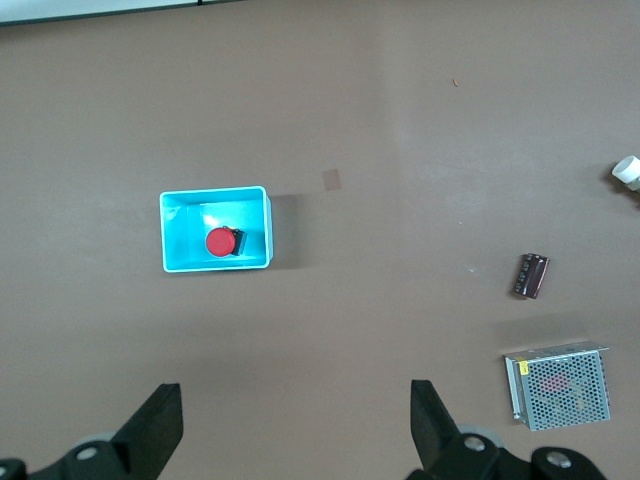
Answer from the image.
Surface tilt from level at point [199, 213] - 2°
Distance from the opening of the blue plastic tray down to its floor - 68 millimeters
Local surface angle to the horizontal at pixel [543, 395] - 3°
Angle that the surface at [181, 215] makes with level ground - 83°
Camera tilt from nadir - 3°
